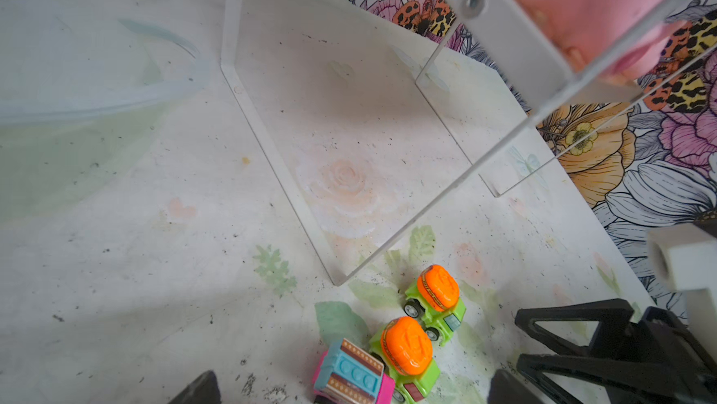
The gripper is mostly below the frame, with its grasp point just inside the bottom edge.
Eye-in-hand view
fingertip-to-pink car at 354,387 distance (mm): 50
